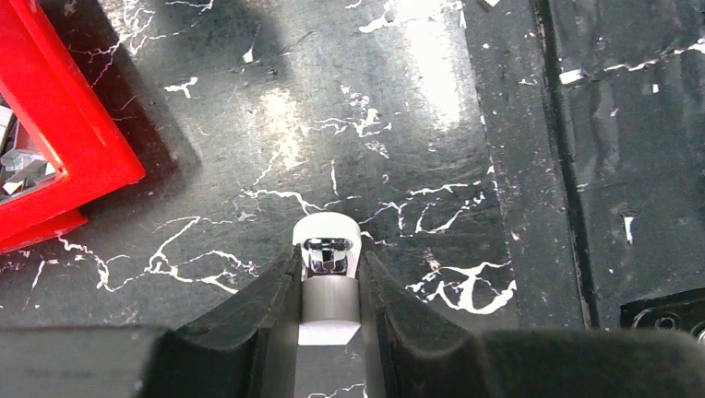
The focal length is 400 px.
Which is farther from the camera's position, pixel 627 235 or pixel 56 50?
pixel 627 235

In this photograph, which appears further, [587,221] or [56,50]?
[587,221]

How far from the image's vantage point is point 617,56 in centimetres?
18.1

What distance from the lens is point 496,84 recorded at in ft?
0.605

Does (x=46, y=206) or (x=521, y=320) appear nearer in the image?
(x=46, y=206)

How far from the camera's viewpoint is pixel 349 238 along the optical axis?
0.503 ft

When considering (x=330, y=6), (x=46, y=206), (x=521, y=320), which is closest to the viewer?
(x=46, y=206)

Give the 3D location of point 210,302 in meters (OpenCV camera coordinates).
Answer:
(-0.073, 0.054, 0.201)

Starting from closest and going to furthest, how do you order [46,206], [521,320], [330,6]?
1. [46,206]
2. [330,6]
3. [521,320]

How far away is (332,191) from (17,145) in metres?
0.144

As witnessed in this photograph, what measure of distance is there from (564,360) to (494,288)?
0.175 m

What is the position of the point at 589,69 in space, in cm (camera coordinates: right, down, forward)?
(10.6, -5.8, 18.2)

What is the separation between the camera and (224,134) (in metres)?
0.188

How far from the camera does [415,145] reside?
0.187 meters

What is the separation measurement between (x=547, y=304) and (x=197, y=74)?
7.96 inches

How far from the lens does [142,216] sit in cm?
19.5

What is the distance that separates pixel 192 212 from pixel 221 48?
79 mm

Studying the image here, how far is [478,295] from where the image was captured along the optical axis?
0.646ft

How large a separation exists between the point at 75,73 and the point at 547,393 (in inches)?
7.58

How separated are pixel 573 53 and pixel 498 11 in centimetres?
3.8

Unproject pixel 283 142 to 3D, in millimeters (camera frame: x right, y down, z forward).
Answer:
(-33, -27, 188)

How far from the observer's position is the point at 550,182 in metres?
0.191

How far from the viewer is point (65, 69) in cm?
15.5
